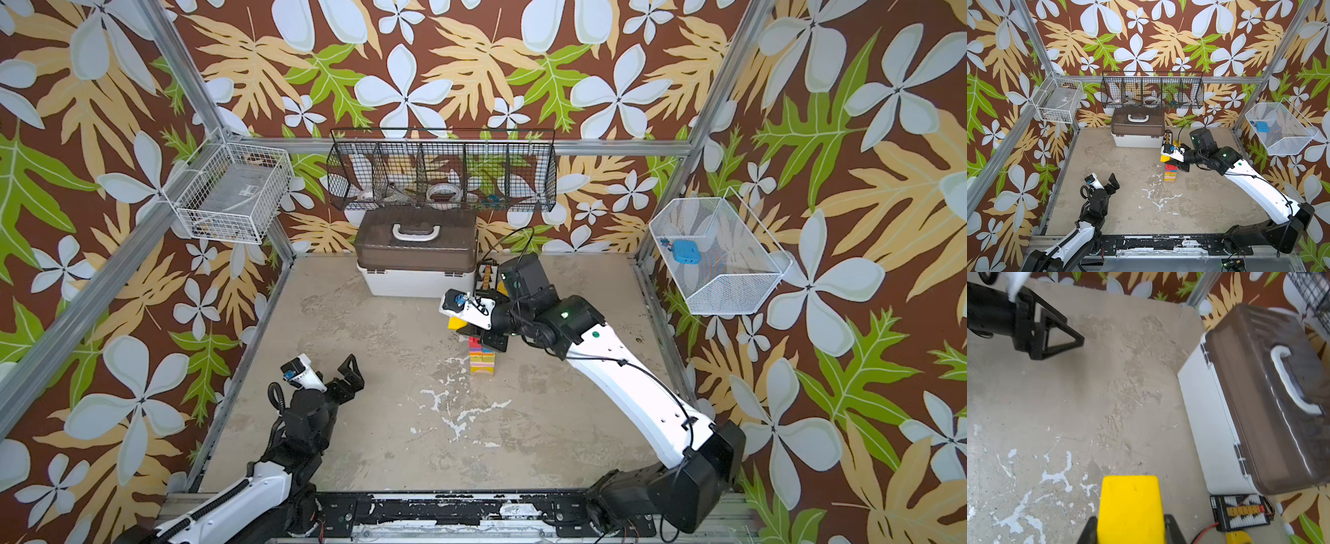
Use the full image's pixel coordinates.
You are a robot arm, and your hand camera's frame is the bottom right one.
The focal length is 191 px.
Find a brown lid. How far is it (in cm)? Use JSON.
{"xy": [1268, 415], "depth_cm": 30.4}
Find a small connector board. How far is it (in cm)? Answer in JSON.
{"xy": [1241, 512], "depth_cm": 41.5}
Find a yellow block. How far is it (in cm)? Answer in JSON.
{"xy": [1129, 495], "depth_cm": 9.3}
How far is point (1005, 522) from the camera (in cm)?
30.7
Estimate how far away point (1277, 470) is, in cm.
29.1
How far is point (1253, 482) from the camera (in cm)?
31.4
